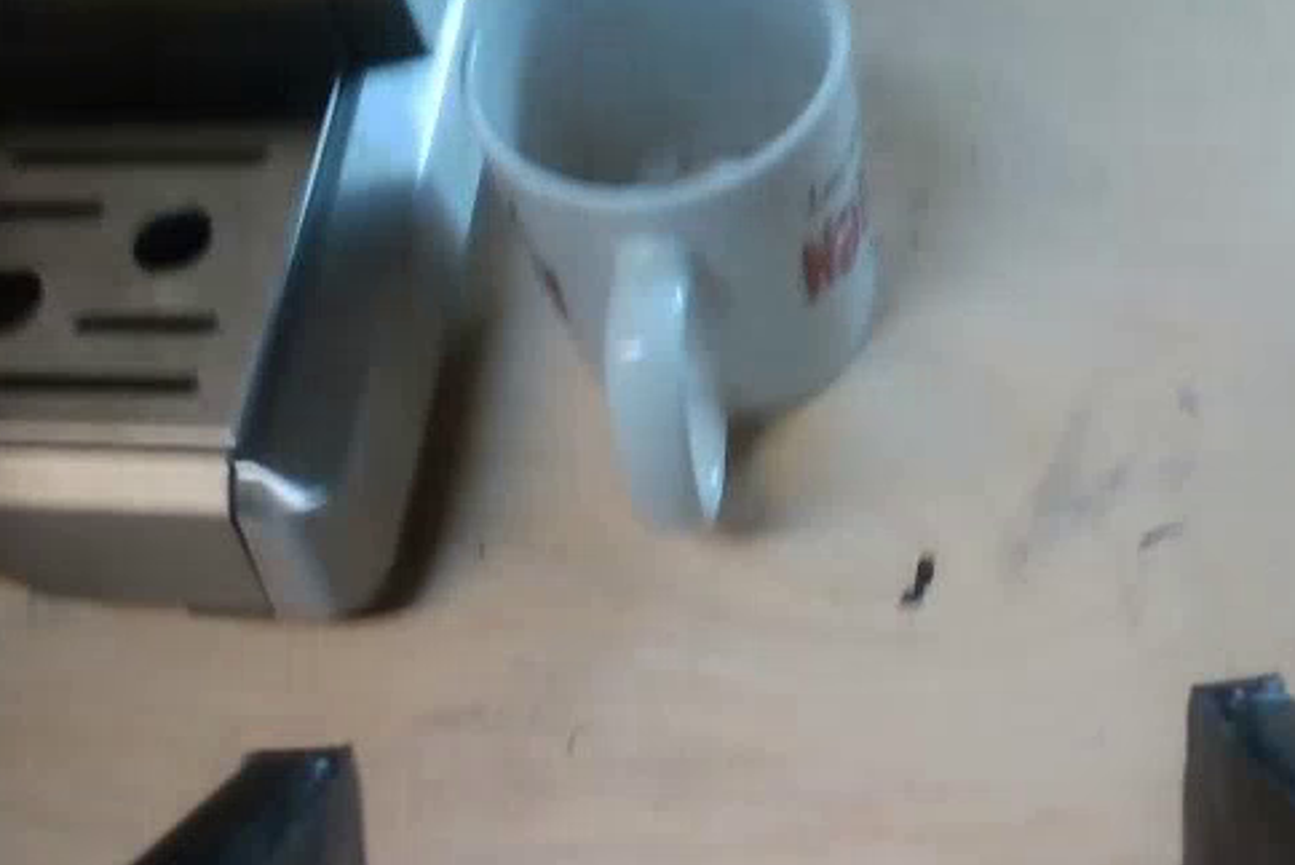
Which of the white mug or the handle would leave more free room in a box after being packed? the handle
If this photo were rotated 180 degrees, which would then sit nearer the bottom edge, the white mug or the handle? the white mug
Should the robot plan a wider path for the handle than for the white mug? no
